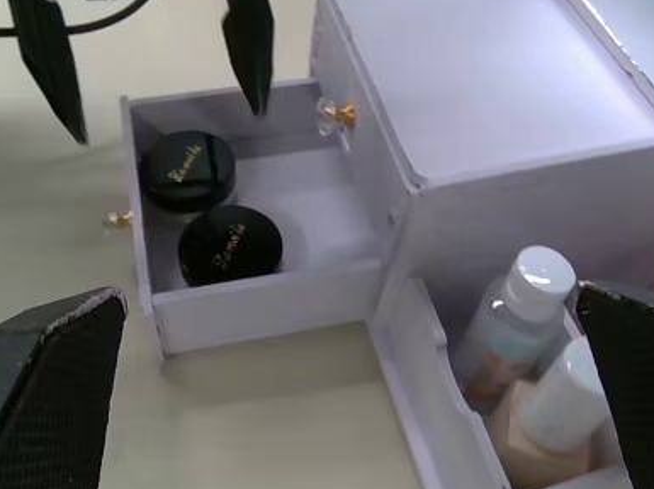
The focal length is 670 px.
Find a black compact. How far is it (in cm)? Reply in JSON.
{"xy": [230, 243], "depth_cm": 33.1}
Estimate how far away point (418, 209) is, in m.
0.269
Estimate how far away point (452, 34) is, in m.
0.329
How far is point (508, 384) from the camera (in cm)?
27.5
